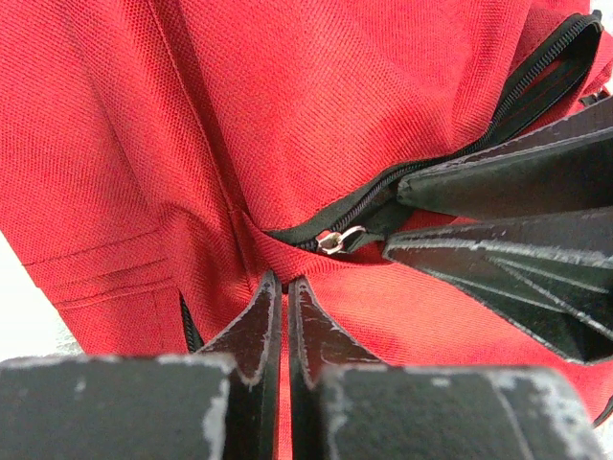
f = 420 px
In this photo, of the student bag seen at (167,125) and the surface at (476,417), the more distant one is the student bag seen at (167,125).
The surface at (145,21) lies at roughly 0.118 metres from the camera.
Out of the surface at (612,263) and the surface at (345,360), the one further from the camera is the surface at (612,263).
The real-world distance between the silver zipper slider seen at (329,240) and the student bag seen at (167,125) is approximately 0.063 metres.
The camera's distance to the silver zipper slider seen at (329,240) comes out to 0.137 metres.
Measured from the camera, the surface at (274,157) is 0.125 metres away.
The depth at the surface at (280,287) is 0.130 metres.
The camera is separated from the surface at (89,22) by 0.116 metres.
